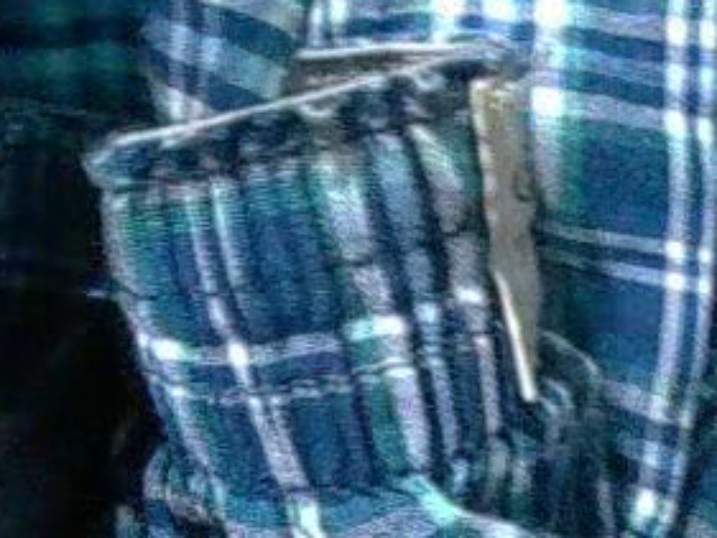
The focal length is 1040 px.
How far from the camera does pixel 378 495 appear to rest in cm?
7.8

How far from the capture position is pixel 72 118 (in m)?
0.088

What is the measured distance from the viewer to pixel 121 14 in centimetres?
8.6

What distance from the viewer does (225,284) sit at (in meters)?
0.076

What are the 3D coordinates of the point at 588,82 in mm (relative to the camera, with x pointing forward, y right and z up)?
(97, 21, 17)

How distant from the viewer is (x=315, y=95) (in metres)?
0.074

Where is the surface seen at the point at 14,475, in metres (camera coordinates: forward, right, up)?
(0.070, -0.023, -0.014)

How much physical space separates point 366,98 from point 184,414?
2.8cm

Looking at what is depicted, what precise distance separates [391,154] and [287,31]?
21mm

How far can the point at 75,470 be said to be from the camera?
0.257ft

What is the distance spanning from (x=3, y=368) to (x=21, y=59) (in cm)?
2.5

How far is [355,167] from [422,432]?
0.020 metres

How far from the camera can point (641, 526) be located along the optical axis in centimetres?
8.8

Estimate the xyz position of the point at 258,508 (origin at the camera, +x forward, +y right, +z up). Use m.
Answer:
(0.079, -0.008, -0.019)

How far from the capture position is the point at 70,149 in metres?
0.088

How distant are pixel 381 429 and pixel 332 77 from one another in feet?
0.102

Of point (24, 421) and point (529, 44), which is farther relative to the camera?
point (529, 44)

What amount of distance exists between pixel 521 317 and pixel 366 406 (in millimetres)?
14

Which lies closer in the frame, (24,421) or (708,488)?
(24,421)

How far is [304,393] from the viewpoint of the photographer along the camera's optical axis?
0.078 metres
